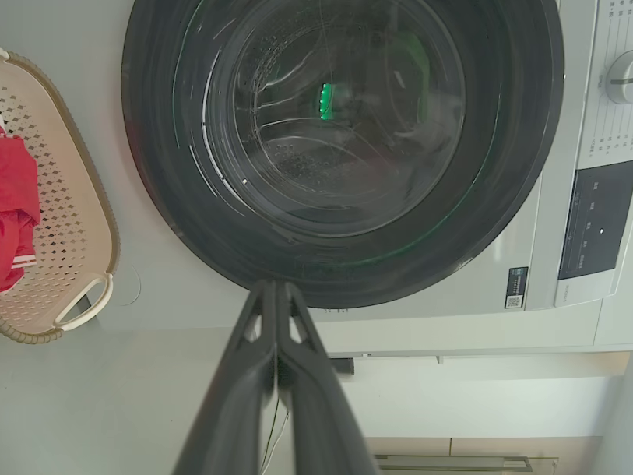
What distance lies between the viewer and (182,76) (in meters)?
0.436

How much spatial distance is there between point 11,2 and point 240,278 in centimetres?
44.2

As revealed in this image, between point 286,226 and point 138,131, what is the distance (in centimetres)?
22.3

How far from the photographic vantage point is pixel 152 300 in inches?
23.12

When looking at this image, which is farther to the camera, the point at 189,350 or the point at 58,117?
the point at 189,350

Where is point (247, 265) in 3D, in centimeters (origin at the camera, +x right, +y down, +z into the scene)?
(-9.2, 3.7, 50.3)

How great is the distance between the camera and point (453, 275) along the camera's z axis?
0.541m

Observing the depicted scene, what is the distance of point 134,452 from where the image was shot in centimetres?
66.9

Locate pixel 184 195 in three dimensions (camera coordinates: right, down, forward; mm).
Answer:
(-169, -53, 481)

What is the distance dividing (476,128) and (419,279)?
0.194m

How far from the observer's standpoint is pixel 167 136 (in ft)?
1.499

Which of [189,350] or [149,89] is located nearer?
[149,89]

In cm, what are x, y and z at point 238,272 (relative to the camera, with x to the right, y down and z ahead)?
(-10.4, 4.7, 50.5)

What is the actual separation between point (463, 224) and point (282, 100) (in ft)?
0.906

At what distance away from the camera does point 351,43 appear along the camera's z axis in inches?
18.67

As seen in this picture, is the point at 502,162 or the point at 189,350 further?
the point at 189,350

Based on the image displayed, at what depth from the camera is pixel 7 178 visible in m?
0.372

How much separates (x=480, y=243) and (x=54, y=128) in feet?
1.765

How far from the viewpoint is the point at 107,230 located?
0.506 m

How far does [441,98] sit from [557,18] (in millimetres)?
128

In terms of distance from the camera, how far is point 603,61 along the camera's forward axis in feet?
1.421
